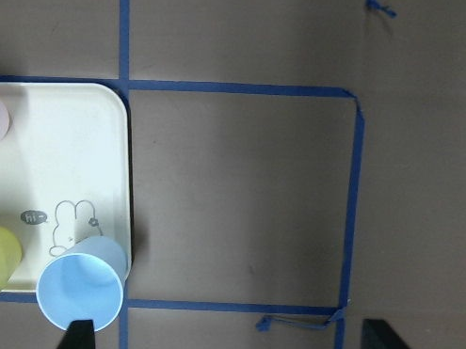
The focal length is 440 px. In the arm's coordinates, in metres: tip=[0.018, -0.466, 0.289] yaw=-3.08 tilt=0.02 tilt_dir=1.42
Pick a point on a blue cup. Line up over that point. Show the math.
Blue cup: pixel (81, 283)
Where the gripper would land: (213, 190)
Offset right in the picture ≈ -0.139 m
Offset up in the picture ≈ -0.093 m
Picture right, in the arm's axes = (cos(yaw), sin(yaw)) = (cos(-3.08), sin(-3.08)) = (-0.998, -0.062)
Picture up, in the arm's axes = (-sin(yaw), cos(yaw)) = (0.062, -0.998)
Move = offset right · picture right + offset up · picture up = -0.139 · (-0.998, -0.062) + (-0.093) · (0.062, -0.998) = (0.133, 0.101) m
New position = tip + move = (0.018, -0.466) + (0.133, 0.101) = (0.151, -0.365) m
Distance to move = √(0.133² + 0.101²) = 0.167 m
Already lined up (within 0.02 m)? 0.167 ≥ 0.02, so no
